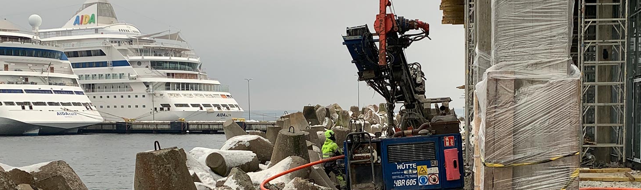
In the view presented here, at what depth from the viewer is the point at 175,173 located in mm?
7340

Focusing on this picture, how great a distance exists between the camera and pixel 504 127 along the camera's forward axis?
3.98 m

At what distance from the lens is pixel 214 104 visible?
75.4m

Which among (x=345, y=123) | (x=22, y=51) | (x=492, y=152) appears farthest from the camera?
(x=22, y=51)

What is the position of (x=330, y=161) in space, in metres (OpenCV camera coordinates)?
(0.18, 1.24, 13.37)

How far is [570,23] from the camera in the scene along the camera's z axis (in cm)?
405

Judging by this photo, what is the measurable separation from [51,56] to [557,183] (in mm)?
70719

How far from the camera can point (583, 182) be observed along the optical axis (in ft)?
41.1

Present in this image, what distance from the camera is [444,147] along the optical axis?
36.6ft

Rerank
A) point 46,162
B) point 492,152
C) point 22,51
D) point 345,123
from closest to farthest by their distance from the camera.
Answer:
point 492,152 < point 46,162 < point 345,123 < point 22,51

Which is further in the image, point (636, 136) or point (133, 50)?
point (133, 50)

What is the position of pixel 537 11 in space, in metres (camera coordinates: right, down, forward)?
(1.25, -0.48, 4.06)

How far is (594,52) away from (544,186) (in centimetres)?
1480

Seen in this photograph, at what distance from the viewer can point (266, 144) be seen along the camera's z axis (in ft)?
59.3

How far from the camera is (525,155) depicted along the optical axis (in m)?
4.00

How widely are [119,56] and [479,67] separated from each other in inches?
2898

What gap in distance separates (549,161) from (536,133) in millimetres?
174

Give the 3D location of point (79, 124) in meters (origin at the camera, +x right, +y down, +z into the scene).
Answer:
(-22.15, 2.70, 66.82)

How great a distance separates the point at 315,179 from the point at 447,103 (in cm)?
408

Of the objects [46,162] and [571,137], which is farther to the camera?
[46,162]

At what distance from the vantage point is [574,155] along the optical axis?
403 centimetres

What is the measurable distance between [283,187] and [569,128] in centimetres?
905

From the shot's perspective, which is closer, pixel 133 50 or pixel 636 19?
pixel 636 19
